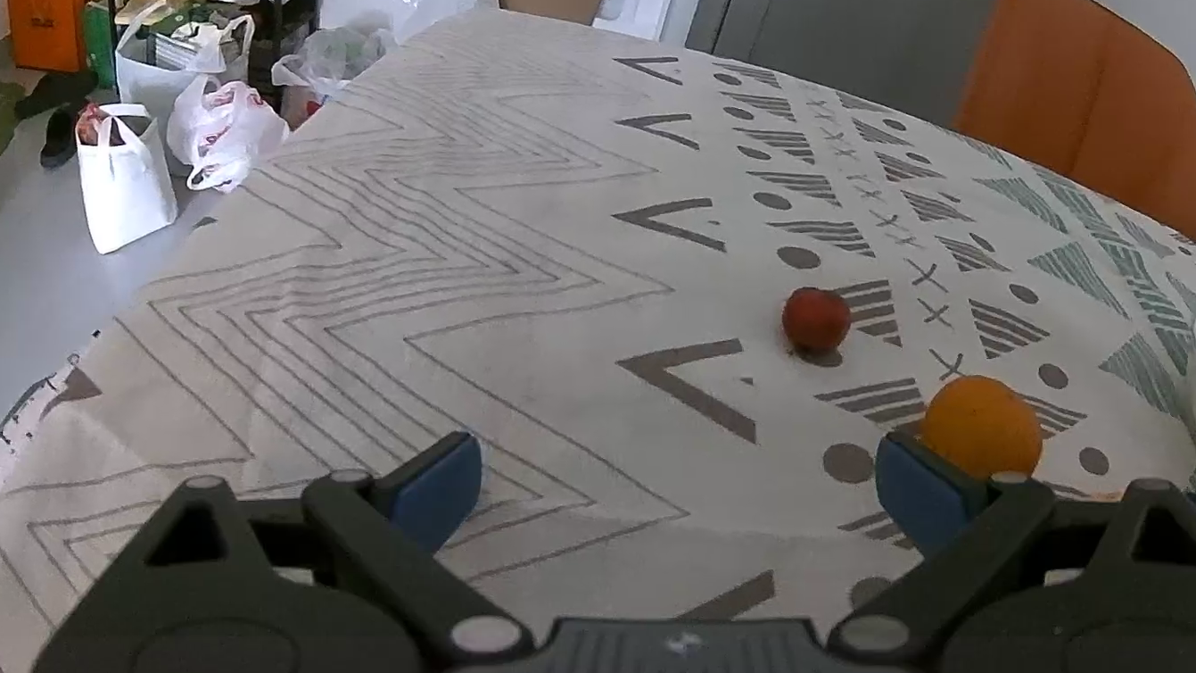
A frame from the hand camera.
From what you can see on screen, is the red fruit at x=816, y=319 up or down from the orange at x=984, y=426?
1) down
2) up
2
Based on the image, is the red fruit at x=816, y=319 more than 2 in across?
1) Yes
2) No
2
